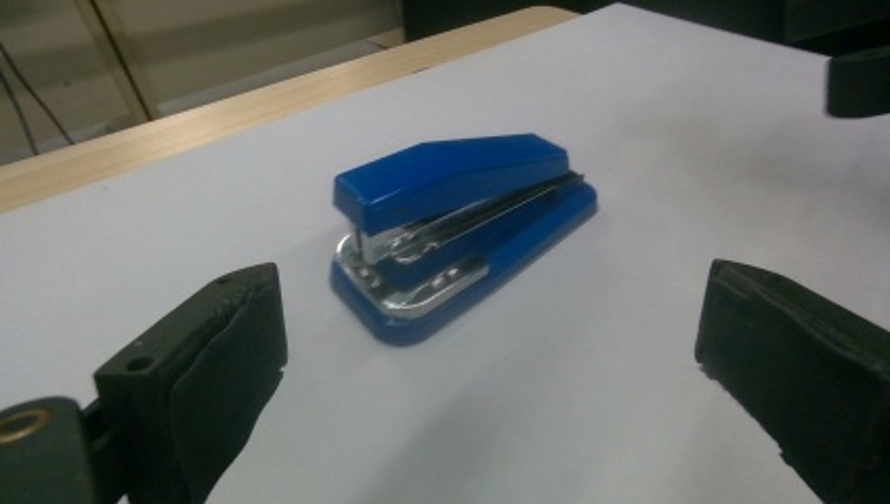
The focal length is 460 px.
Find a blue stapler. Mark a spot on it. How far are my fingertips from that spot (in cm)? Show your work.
Where the fingertips would meet: at (484, 282), depth ≈ 11.4 cm
Blue stapler: at (458, 206), depth ≈ 17.4 cm
Forward = object depth - fingertip depth = 17.4 - 11.4 = 6.0 cm
Right of the fingertips ≈ -0.5 cm
Down from the fingertips ≈ -2.5 cm
Total distance = √(forward² + right² + down²) = √(6.0² + (-0.5)² + (-2.5)²) = 6.5 cm
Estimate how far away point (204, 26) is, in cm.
121.3
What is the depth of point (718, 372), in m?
0.09
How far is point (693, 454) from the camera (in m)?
0.15
